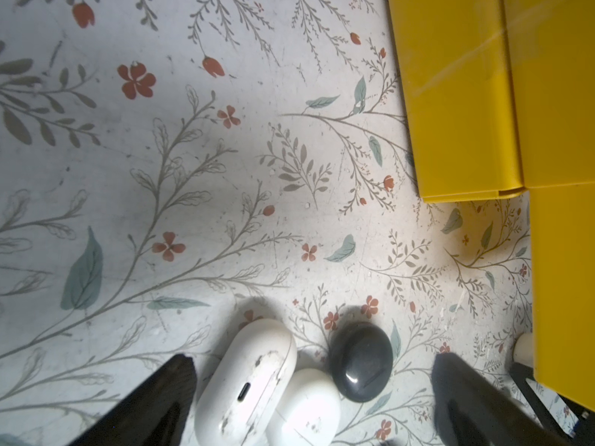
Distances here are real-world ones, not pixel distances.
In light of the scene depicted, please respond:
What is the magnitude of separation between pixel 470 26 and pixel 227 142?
156mm

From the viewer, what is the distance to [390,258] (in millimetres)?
203

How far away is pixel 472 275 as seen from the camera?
24.9 cm

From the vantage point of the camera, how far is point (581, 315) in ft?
0.434

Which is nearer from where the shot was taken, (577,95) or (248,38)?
(577,95)

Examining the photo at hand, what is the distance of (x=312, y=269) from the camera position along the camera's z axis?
17.3cm

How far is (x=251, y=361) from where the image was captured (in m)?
0.133

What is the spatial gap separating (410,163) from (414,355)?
0.155 m

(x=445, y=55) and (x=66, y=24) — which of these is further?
(x=445, y=55)

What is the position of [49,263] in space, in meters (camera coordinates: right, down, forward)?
(-0.109, 0.017, 0.118)

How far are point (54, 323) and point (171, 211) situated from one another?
66 millimetres

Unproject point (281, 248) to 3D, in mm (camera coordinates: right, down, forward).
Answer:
(-10, 16, 164)

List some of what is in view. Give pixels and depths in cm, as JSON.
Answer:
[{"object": "smaller white case", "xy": [306, 408], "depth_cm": 14.9}, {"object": "oblong white case", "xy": [247, 380], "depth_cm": 13.2}, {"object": "black case", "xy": [360, 361], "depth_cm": 16.6}]

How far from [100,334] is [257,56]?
0.163 metres

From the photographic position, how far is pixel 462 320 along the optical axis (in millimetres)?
242

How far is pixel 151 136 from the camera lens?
134 millimetres

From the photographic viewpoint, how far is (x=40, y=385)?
11.6 cm

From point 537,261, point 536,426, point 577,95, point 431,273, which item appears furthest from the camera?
point 431,273
